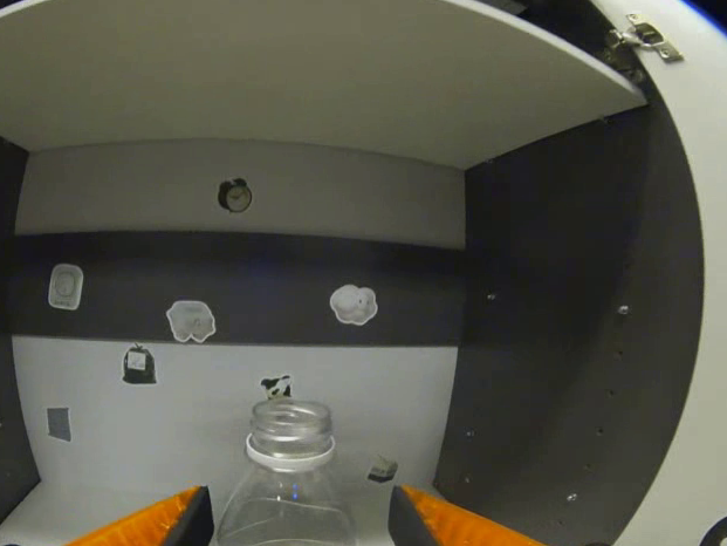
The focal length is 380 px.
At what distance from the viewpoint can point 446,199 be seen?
0.40m

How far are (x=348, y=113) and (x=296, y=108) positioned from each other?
43 millimetres

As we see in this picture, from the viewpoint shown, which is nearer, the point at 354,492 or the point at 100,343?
the point at 100,343

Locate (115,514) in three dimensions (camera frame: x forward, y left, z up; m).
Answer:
(0.236, 0.242, -0.269)

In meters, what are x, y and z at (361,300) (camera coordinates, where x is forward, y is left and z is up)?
(0.362, 0.002, -0.030)

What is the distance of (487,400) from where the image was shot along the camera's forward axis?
332mm

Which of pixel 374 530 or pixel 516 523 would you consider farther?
pixel 374 530

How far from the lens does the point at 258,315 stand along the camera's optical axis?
33.1 cm

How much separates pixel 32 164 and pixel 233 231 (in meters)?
0.25

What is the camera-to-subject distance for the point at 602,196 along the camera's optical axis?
232 mm

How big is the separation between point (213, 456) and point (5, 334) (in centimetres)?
26.4

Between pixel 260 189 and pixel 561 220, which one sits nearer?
pixel 561 220

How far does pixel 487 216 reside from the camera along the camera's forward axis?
373mm

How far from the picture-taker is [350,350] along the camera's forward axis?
0.35m

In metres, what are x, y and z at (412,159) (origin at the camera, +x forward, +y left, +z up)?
(0.392, -0.057, 0.141)

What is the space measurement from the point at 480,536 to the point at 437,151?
0.37 m

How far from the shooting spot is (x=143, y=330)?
0.976 ft

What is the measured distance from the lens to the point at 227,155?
332 millimetres

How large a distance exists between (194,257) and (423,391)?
10.95 inches

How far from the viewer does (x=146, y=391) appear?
0.29m

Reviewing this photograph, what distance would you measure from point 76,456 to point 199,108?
409 millimetres
